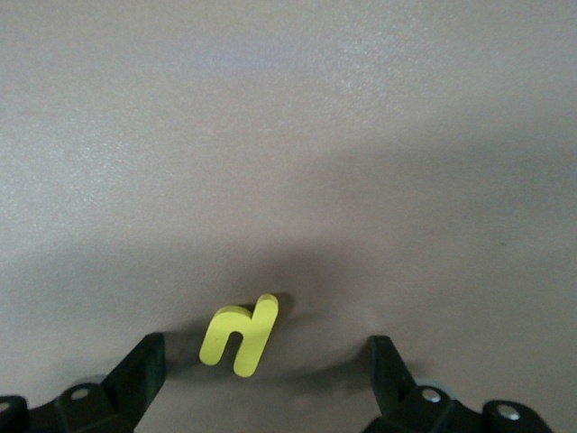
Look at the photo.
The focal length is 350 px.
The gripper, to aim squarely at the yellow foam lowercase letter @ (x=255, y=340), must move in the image up.
